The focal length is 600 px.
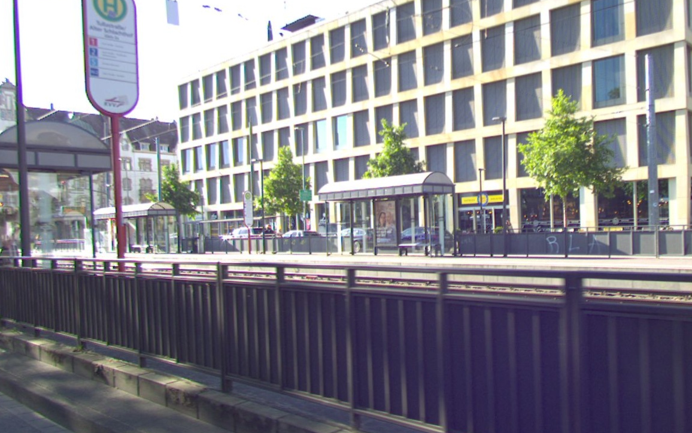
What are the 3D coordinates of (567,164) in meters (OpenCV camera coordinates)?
(11.34, -2.57, 29.62)

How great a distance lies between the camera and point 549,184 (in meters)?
30.9

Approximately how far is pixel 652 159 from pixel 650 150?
6754mm

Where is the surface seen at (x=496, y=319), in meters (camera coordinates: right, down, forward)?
(1.69, 1.12, 6.51)

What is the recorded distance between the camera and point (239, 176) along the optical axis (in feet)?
213

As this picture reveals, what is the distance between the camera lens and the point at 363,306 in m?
8.14

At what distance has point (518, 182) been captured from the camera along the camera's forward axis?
3955 cm

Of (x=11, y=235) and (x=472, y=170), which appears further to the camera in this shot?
(x=472, y=170)

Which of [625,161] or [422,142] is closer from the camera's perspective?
[625,161]

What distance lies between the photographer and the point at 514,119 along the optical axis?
131 ft

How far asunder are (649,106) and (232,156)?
4422 cm

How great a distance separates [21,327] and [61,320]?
1846 millimetres

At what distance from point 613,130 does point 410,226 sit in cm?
1893

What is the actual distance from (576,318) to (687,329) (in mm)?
1132

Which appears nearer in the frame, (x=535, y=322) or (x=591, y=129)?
(x=535, y=322)

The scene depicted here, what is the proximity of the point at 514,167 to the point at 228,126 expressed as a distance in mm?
36154

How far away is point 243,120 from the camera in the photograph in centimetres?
6414

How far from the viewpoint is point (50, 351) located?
9745 mm

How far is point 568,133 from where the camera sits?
2968 cm

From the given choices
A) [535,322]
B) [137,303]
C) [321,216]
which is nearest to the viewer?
[137,303]

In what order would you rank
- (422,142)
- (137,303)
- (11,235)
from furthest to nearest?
(422,142) → (11,235) → (137,303)

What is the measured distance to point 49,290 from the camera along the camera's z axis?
287 inches

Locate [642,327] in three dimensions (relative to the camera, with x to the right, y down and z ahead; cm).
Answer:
(290, 105, 555)
